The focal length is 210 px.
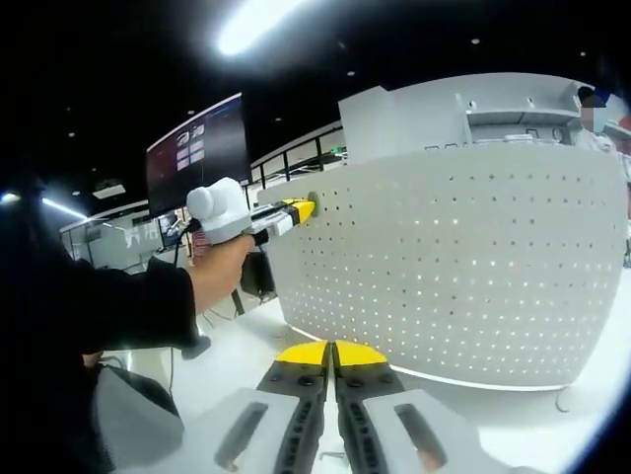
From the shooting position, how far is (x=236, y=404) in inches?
1.78

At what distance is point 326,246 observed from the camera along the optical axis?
369 mm

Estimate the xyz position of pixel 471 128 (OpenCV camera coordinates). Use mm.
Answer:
(1648, -1294, 1692)

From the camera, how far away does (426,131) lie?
7.303 feet

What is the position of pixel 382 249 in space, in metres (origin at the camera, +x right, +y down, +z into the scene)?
(0.080, 0.010, 0.298)

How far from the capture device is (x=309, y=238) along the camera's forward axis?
39.5cm

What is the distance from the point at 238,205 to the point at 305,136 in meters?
4.41

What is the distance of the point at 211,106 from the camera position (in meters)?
0.57

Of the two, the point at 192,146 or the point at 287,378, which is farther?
the point at 192,146

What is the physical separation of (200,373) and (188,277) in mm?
321

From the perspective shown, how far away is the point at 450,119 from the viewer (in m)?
1.96

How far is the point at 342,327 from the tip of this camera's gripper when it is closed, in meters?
0.30

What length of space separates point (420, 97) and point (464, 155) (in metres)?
2.87

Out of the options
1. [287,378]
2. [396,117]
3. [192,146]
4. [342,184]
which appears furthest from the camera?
[396,117]

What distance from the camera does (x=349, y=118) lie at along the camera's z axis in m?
2.73

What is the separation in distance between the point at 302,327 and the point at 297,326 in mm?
22

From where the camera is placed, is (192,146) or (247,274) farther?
(247,274)

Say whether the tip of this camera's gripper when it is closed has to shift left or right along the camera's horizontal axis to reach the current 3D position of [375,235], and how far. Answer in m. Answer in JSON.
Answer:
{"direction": "right", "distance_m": 0.059}

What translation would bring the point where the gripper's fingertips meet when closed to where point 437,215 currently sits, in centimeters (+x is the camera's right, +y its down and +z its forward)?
(12.5, -8.8, 10.4)

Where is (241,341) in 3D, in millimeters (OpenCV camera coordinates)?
(-237, 272, 494)

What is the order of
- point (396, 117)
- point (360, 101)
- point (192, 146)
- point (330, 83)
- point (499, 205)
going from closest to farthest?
point (499, 205) < point (192, 146) < point (330, 83) < point (396, 117) < point (360, 101)

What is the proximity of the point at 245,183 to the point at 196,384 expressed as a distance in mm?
589

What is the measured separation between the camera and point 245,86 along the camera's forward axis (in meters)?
1.95

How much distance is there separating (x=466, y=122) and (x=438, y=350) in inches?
81.72

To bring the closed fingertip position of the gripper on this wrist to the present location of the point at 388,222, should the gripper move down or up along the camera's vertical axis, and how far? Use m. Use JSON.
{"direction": "up", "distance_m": 0.083}

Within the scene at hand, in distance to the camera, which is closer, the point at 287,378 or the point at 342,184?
the point at 287,378

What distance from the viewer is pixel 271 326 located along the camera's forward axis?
563mm
